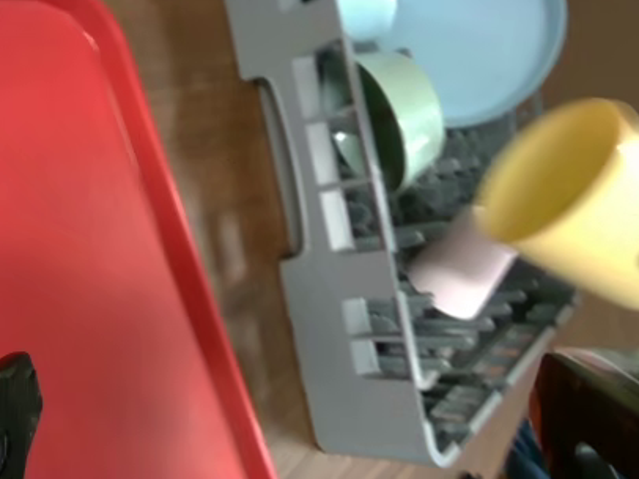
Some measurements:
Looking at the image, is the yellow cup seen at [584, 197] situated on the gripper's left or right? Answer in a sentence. In this image, the yellow cup seen at [584, 197] sits on the gripper's right.
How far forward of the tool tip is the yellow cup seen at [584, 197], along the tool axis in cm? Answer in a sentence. The axial distance from the jaws to the yellow cup seen at [584, 197] is 10.9 cm.
